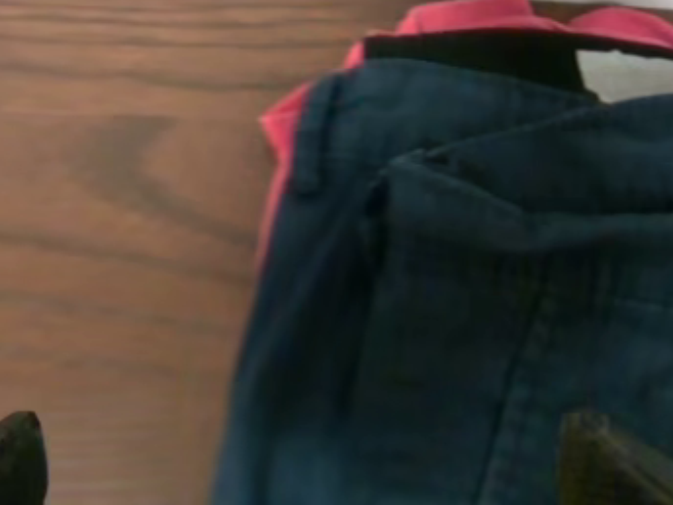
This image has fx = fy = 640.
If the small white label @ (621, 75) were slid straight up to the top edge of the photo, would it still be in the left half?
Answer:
No
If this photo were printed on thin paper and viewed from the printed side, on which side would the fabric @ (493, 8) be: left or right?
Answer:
Right
